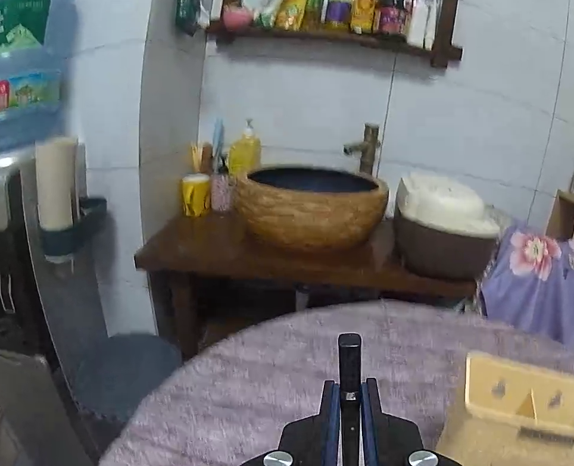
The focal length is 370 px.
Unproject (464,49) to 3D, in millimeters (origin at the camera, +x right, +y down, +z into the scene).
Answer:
(530, -625, 977)

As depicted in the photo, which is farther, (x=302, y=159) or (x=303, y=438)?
(x=302, y=159)

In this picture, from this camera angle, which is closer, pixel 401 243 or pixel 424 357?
pixel 424 357

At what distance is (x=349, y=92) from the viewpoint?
1076 mm

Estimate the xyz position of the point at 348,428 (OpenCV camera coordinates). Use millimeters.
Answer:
(20, 68, 112)

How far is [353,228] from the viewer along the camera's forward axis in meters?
0.812

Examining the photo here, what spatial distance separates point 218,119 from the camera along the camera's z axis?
1.112 meters

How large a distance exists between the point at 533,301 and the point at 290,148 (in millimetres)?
831

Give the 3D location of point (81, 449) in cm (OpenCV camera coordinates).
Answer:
(-59.7, 53.9, 75.6)

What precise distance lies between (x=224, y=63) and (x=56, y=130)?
1.836 feet

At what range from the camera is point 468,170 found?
1.115m

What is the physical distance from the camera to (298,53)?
105.0cm

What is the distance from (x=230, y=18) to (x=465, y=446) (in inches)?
44.16

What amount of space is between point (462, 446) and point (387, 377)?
9.03 inches

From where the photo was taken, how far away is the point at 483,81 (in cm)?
100.5

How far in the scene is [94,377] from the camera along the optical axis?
754 millimetres

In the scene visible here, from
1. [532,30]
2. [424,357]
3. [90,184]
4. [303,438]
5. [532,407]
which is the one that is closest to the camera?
[303,438]

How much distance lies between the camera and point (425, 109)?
1.065 meters

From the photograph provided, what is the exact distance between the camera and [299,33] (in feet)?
3.145

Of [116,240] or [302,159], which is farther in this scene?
[302,159]

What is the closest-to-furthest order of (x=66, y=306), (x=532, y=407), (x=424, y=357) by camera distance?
(x=532, y=407)
(x=424, y=357)
(x=66, y=306)

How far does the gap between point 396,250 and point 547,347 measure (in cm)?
43.9

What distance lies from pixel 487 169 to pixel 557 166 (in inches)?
11.85
